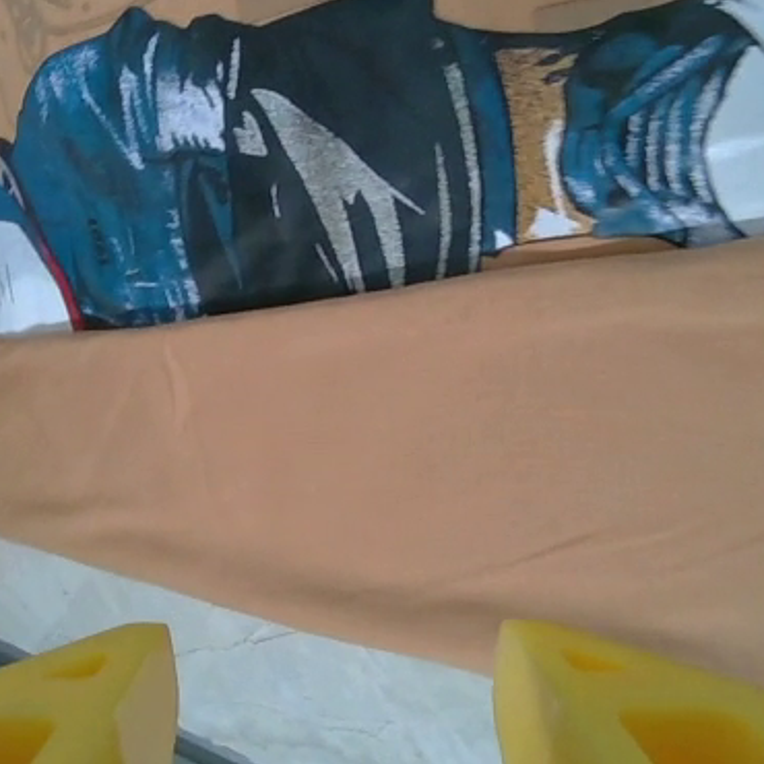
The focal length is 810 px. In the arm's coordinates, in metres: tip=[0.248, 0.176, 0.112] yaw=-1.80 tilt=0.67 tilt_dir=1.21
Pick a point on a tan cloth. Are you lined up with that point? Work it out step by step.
Tan cloth: pixel (711, 457)
Where the gripper would land if lowered straight down: (638, 379)
Offset right in the image ≈ 0.017 m
Offset up in the image ≈ -0.014 m
Image right, in the arm's axes = (cos(yaw), sin(yaw)) = (cos(-1.80), sin(-1.80)) = (-0.227, -0.974)
Image up, in the arm's axes = (-sin(yaw), cos(yaw)) = (0.974, -0.227)
Move = offset right × image right + offset up × image up = 0.017 × (-0.227, -0.974) + (-0.014) × (0.974, -0.227) = (-0.017, -0.013) m
Goal = tip + move = (0.248, 0.176) + (-0.017, -0.013) = (0.231, 0.163) m
Length of the move = √((-0.017)² + (-0.013)²) = 0.021 m
Lined up (within 0.02 m)? 0.021 ≥ 0.02, so no
